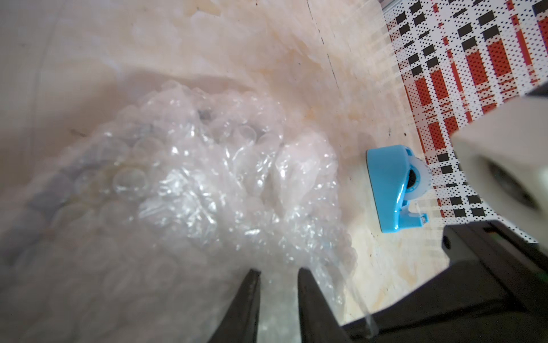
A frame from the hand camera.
Operator: what depth is the blue tape dispenser seen at (385, 189) at
Robot: 0.232m.
Operator: Do you know how wide the blue tape dispenser seen at (385, 189) is?
Robot: 0.079m.
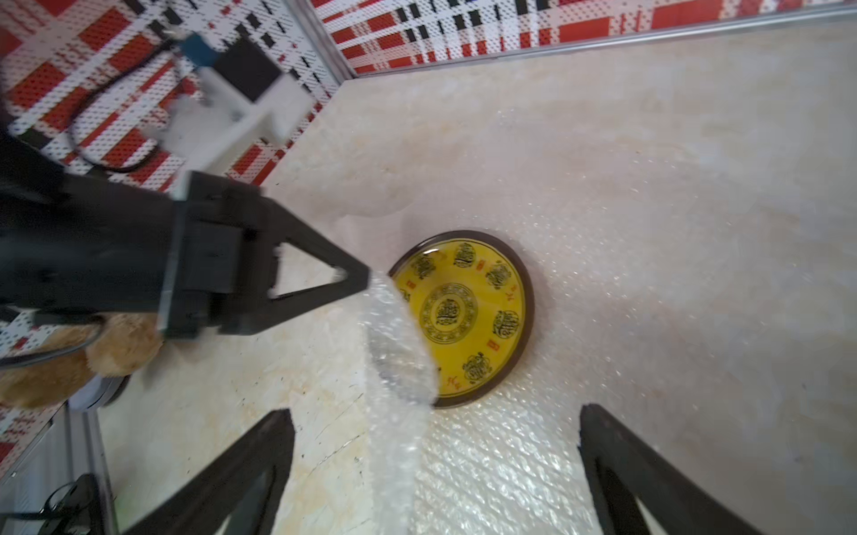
Operator: what depth is the bubble wrap seen at (491, 467) at
Robot: 0.208m.
Operator: Do you know how wide the yellow dinner plate seen at (468, 319) is?
Robot: 0.104m.
